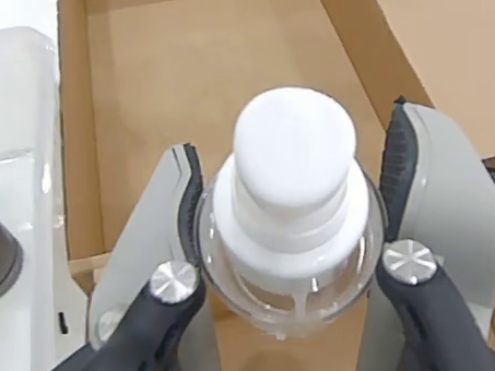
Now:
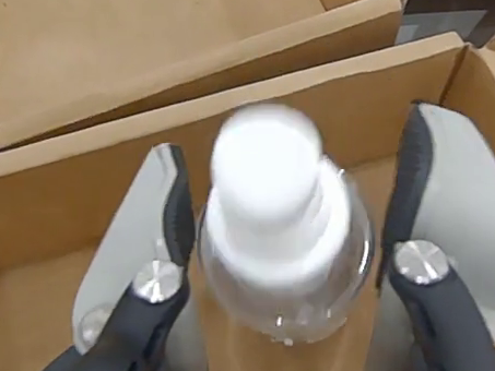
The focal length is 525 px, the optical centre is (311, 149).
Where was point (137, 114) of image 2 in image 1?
hidden
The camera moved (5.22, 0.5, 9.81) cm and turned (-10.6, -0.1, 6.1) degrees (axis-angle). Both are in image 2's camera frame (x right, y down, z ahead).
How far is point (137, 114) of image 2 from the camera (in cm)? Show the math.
Match in image 1: hidden, so can't triangulate
Depth ≈ 16.3 cm
